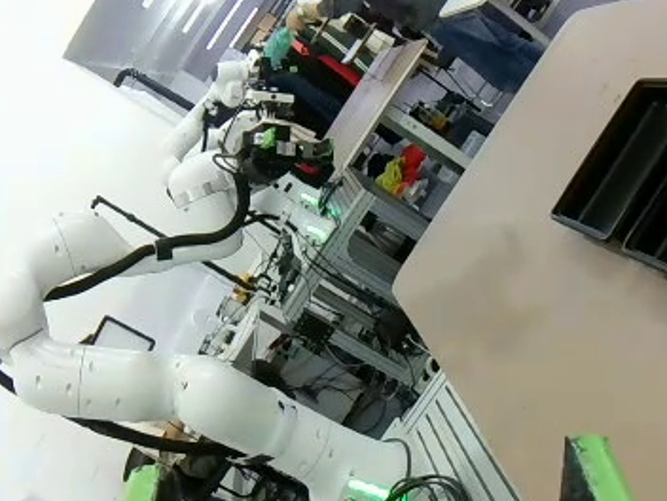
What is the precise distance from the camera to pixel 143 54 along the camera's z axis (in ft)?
18.274

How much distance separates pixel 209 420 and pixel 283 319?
188.7 centimetres

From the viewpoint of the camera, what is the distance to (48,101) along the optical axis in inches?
156.33

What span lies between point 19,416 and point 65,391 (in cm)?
300.3

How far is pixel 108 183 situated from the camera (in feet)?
13.513

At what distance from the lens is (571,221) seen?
67.9cm

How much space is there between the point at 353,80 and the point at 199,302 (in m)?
1.909

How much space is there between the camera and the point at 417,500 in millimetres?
970

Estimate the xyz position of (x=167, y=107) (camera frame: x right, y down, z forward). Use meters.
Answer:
(-1.090, -0.933, 4.343)

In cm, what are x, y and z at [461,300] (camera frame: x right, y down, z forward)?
(16.9, 6.6, 89.4)

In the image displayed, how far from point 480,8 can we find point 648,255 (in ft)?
5.806

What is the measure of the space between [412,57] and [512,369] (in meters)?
2.025

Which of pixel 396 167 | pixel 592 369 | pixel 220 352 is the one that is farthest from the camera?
pixel 396 167

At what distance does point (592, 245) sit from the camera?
2.198ft

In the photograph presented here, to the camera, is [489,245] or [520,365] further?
[489,245]

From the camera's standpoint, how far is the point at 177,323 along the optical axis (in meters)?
2.761

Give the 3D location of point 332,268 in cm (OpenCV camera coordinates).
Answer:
(-0.5, 6.9, 266.5)

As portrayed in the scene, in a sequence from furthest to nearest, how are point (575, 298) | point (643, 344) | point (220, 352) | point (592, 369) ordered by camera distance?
point (220, 352), point (575, 298), point (592, 369), point (643, 344)

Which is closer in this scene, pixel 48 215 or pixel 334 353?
pixel 334 353

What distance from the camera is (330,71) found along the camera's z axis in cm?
412.4

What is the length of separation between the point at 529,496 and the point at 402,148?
4.294 m

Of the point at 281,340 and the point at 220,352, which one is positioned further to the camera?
the point at 281,340

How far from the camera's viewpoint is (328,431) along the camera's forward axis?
1.046 metres
